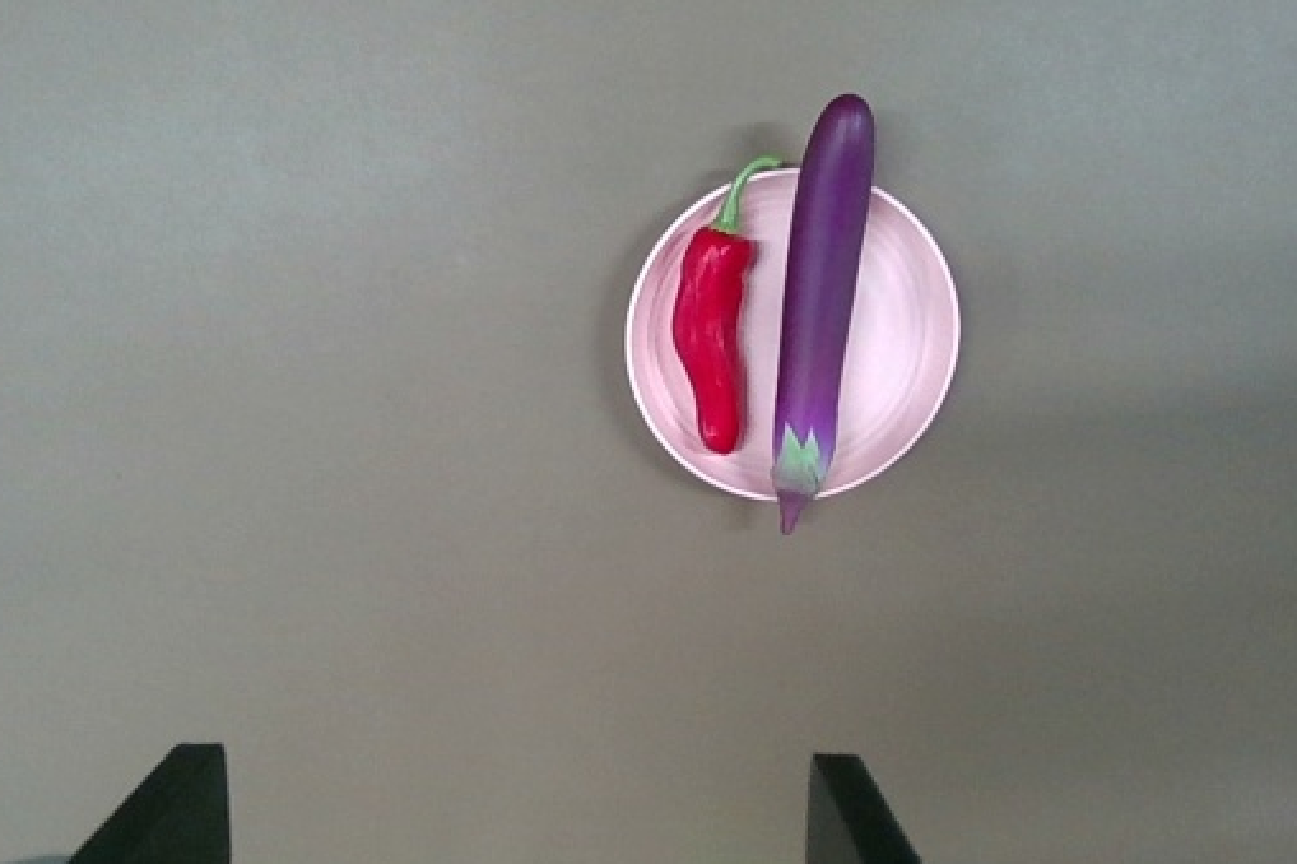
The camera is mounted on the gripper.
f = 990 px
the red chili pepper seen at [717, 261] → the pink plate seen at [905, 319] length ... 134mm
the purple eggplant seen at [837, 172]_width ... 37mm
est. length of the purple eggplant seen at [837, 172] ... 254mm
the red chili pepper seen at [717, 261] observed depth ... 555mm
